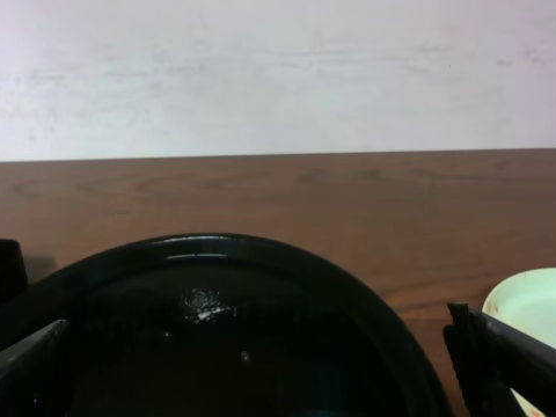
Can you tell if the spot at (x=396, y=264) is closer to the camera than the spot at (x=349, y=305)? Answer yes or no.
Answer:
No.
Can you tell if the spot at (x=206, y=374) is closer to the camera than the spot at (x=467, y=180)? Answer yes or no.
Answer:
Yes.
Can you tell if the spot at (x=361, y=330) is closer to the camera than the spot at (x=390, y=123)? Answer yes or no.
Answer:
Yes.
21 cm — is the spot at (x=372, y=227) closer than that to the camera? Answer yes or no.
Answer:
No.
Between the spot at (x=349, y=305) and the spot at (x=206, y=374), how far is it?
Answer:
12.6 cm.
